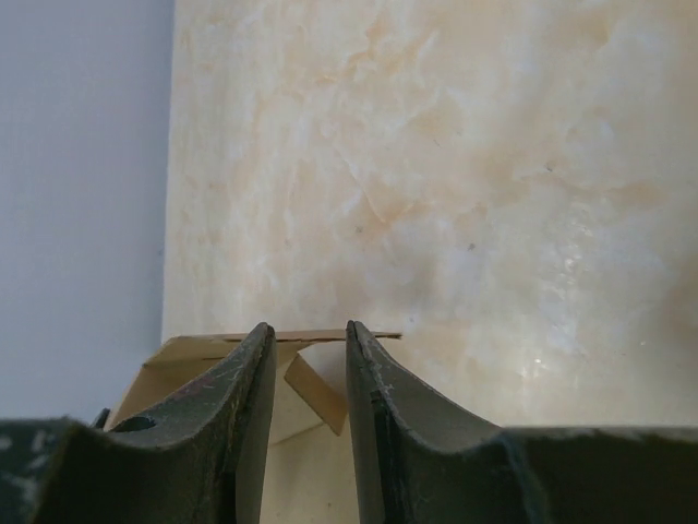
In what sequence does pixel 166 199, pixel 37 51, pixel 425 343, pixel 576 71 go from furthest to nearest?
pixel 166 199 → pixel 37 51 → pixel 425 343 → pixel 576 71

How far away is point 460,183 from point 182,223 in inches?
20.88

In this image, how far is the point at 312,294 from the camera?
0.332 meters

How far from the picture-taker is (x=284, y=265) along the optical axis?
1.217 feet

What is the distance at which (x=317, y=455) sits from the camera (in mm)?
333

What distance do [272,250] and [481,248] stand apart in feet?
0.729

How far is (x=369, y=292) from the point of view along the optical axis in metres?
0.273

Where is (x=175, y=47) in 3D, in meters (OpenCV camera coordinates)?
(-0.251, -0.309, 0.664)

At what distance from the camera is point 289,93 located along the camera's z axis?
35.1 cm

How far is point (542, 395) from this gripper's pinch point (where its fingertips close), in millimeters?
94

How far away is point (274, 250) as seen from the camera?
0.386m

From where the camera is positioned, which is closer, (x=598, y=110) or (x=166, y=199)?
(x=598, y=110)

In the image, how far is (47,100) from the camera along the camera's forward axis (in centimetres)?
65.0

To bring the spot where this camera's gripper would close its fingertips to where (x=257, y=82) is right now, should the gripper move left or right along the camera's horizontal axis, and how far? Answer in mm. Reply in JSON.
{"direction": "left", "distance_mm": 67}

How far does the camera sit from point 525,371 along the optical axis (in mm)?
186

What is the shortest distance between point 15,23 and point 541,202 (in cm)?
73.2

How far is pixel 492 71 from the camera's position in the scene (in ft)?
0.635

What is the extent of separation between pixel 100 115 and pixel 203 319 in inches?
14.50

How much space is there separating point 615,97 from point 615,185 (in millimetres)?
28

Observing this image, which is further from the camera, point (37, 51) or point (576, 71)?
point (37, 51)

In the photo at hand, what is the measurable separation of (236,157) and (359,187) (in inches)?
8.72

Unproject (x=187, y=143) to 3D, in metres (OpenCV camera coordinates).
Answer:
(-0.216, -0.158, 0.617)

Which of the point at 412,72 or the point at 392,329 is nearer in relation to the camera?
the point at 412,72

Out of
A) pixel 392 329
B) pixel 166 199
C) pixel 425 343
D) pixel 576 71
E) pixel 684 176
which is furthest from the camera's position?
pixel 166 199

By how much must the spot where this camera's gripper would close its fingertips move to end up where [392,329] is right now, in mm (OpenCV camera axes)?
(35, 15, 107)

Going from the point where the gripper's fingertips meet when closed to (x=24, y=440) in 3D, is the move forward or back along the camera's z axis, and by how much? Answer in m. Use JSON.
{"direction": "back", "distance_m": 0.117}

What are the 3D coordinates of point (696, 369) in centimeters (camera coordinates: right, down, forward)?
(9.8, 3.0, 13.7)
